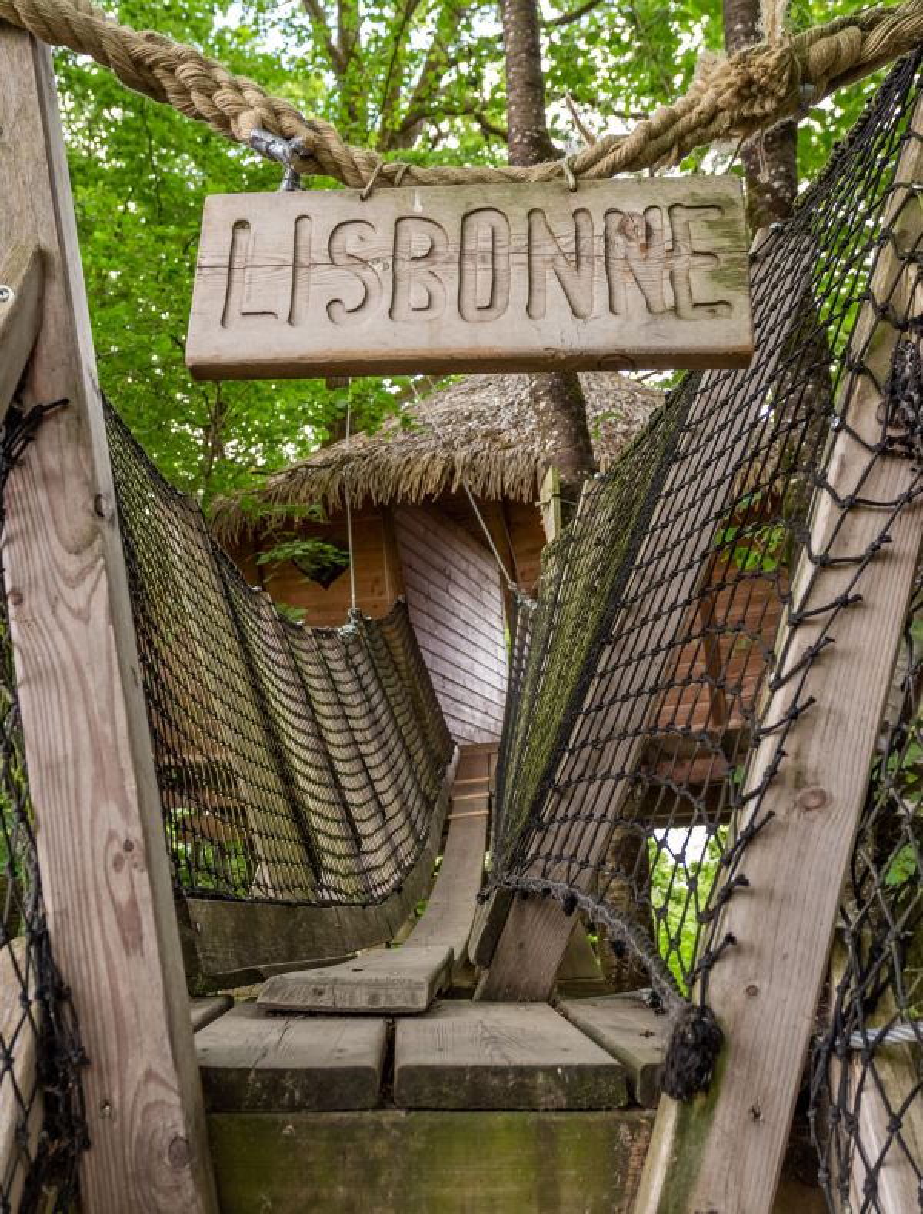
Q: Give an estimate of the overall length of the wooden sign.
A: 0.61 m
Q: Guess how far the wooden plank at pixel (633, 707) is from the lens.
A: 2.39 m
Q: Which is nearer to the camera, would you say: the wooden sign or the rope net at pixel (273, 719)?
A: The wooden sign
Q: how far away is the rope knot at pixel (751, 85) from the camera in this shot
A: 2.02 m
